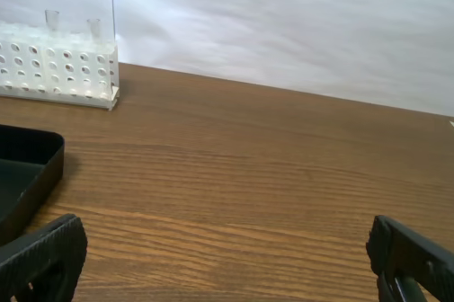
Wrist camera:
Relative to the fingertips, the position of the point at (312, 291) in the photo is lower.
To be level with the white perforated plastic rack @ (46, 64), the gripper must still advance 34.1cm.
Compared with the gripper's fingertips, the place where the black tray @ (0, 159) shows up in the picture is higher.
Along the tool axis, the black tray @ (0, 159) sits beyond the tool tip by 20.2cm.
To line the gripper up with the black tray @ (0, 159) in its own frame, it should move 25.7cm to the left and 9.8cm down.
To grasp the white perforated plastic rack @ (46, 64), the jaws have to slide left.
